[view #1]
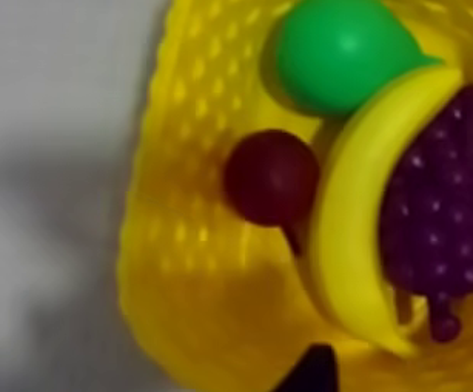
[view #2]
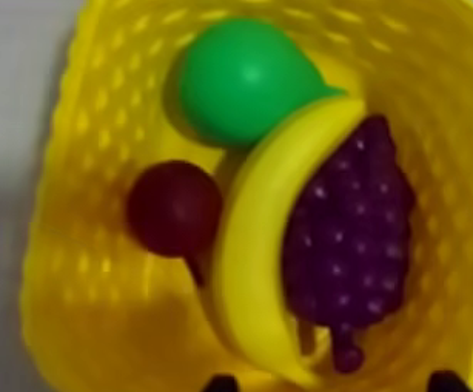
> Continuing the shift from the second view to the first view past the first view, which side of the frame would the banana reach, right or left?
Right
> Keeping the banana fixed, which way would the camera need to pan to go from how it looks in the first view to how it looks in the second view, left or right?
Right
